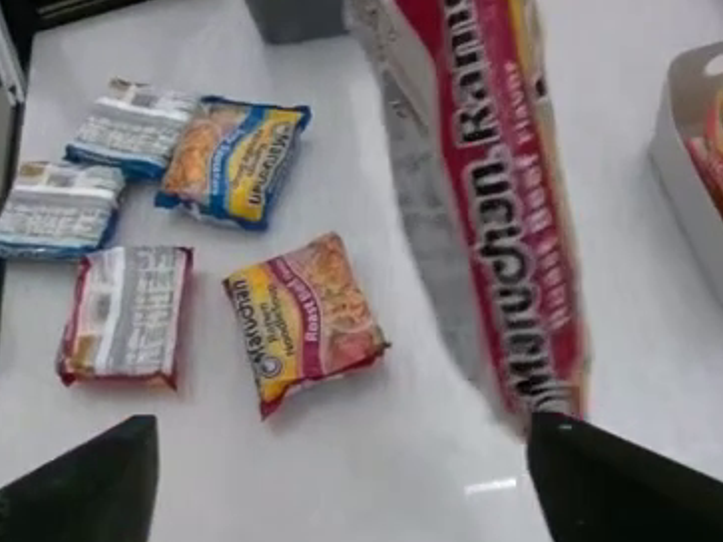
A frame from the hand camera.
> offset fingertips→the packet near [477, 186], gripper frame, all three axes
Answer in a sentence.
To land the fingertips on the packet near [477, 186], translate the gripper 1.0 inches right, 1.5 inches up and 1.0 inches forward.
